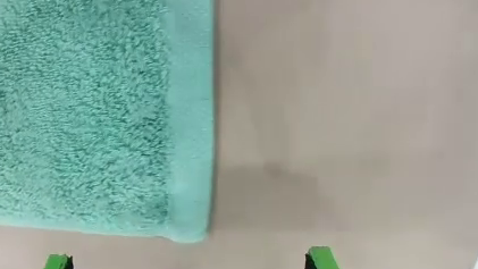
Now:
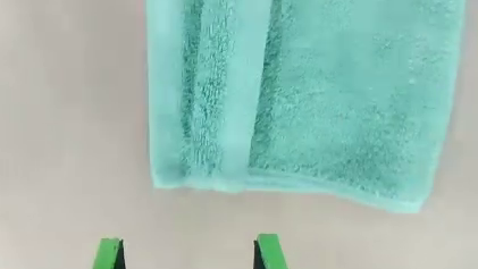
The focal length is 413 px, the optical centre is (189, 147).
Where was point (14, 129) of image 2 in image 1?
out of view
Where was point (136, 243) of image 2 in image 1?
out of view
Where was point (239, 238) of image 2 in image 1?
out of view
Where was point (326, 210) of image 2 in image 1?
out of view
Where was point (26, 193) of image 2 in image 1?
out of view
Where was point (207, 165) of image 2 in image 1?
out of view
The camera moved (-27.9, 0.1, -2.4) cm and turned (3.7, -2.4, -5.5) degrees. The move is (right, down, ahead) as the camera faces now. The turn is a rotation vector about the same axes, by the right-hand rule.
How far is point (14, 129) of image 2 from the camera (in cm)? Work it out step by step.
Same point in image 1: out of view, so can't triangulate
Estimated depth ≈ 24.8 cm
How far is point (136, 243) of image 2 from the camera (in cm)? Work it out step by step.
Same point in image 1: out of view, so can't triangulate
Estimated depth ≈ 26.1 cm
